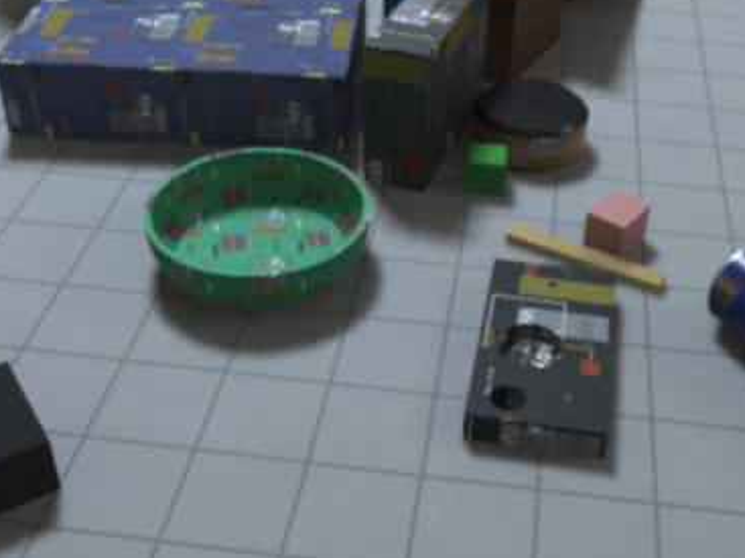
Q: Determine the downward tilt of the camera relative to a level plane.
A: Around 38°.
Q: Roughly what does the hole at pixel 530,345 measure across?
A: Around 3.8 cm.
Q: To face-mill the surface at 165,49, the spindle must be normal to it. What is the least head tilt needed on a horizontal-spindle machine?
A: Around 90°.
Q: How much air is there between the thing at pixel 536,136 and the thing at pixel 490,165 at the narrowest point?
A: Around 0.8 cm.
